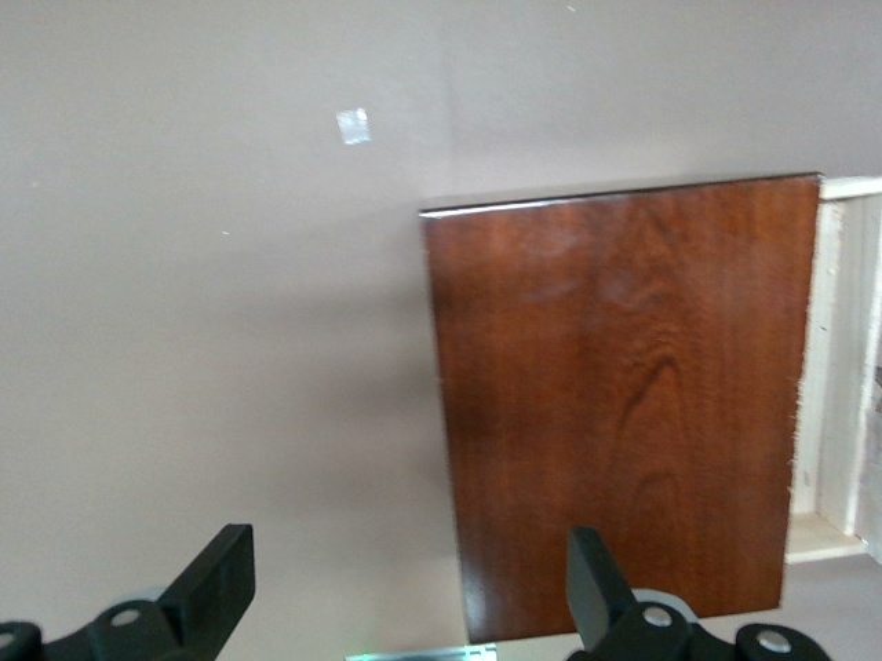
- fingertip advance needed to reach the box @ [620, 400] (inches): 8
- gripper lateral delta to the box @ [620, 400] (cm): 13 to the right
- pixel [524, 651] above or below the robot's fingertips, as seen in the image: below
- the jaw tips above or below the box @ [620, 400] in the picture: below
